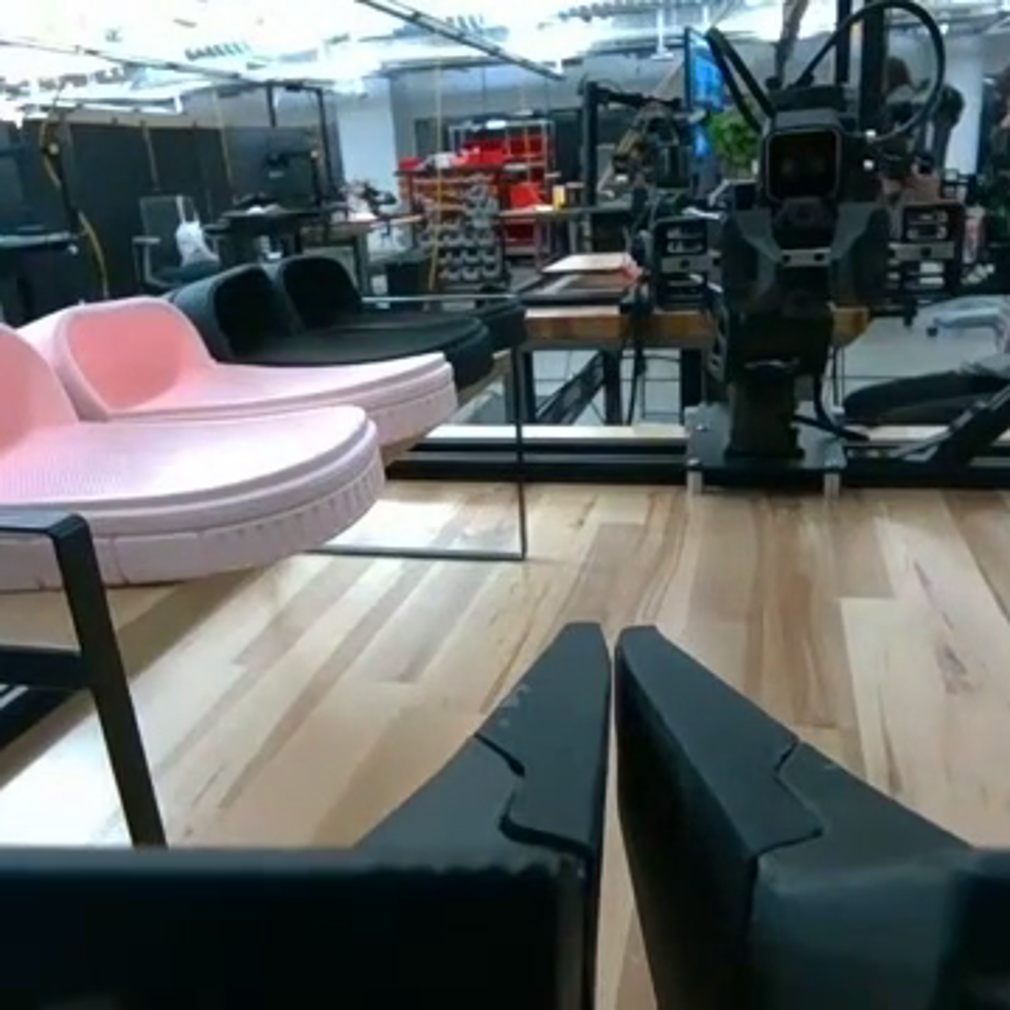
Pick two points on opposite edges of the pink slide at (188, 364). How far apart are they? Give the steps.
True size ~ 15.0 cm
Endpoints: (41, 352), (452, 387)
Apparent size = sqrt((452 - 41)**2 + (387 - 352)**2) = 412 px
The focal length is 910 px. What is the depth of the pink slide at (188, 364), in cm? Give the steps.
Distance from the camera = focal length * true size / apparent size = 910 * 15.0 / 412 = 33.1 cm
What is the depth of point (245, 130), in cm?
459.8
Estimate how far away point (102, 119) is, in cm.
426.9
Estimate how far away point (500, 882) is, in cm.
3.5
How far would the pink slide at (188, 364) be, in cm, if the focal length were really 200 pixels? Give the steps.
Distance from the camera = focal length * true size / apparent size = 200 * 15.0 / 412 = 7.3 cm
